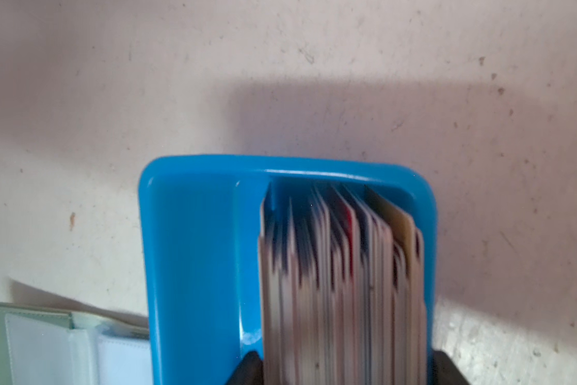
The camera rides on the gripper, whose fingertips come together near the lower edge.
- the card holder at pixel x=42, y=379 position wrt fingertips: 15.8 cm left, 9.0 cm down and 6.0 cm forward.
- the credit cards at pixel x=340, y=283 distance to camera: 8.2 cm.
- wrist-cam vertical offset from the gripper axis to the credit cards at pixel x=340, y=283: 2.9 cm up.
